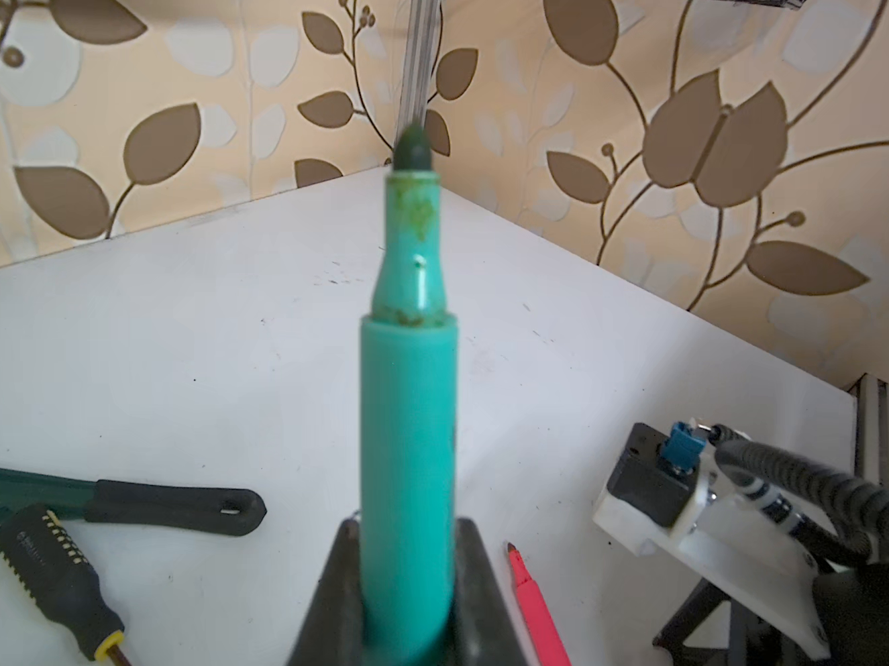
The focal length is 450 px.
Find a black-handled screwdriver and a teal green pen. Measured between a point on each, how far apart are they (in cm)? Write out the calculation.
Black-handled screwdriver: pixel (44, 557), depth ≈ 23.7 cm
Teal green pen: pixel (406, 328), depth ≈ 6.0 cm
Difference in the image plane ≈ 23.0 cm
Depth difference = 23.7 − 6.0 = 17.7 cm
Total distance = √(difference in the image plane² + depth difference²) = √(23.0² + 17.7²) = 29.0 cm
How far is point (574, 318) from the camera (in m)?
0.521
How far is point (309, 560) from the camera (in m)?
0.280
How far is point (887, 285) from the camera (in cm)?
48.4
